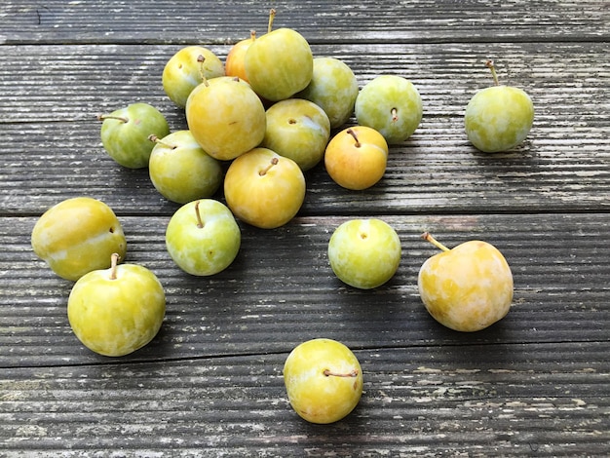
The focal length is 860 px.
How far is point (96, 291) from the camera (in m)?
0.37
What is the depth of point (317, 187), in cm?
45.2
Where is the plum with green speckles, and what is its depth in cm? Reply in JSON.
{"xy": [78, 237], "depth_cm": 39.3}
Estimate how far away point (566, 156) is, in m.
0.46
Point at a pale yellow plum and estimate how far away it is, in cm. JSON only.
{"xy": [117, 309], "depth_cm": 36.8}
